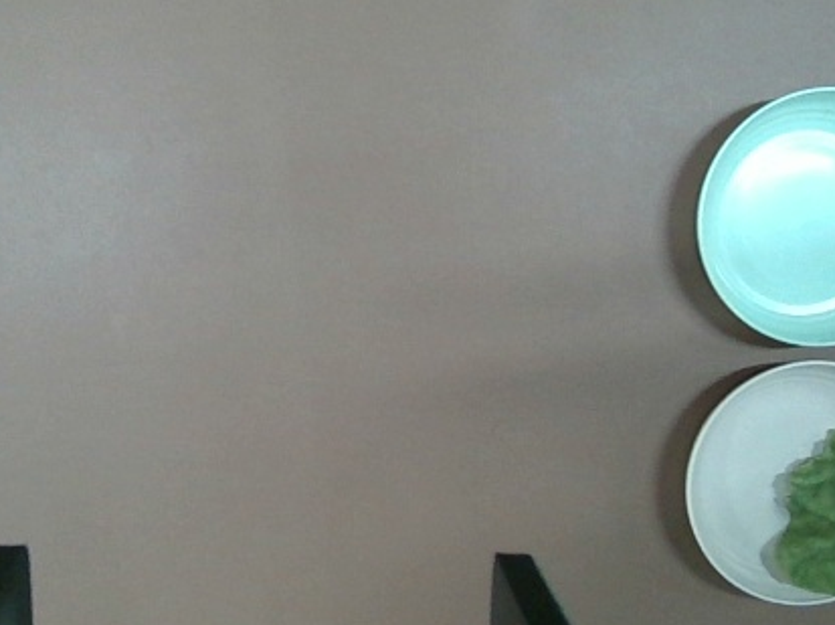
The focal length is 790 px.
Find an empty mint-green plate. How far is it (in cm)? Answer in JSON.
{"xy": [823, 217], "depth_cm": 61.1}
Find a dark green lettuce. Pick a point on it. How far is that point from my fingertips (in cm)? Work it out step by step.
Where the fingertips would meet: at (262, 592), depth: about 16.4 cm
Dark green lettuce: at (827, 512), depth: about 60.5 cm
Ahead = object depth - fingertip depth = 60.5 - 16.4 = 44.1 cm
Right of the fingertips: about 41.3 cm
Down from the fingertips: about 10.7 cm
Distance = sqrt(ahead^2 + right^2 + down^2) = sqrt(44.1^2 + 41.3^2 + 10.7^2) = 61.4 cm
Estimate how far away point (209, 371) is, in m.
0.621
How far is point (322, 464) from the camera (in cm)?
62.9
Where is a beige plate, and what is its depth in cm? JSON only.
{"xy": [738, 470], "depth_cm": 63.3}
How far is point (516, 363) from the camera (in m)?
0.625
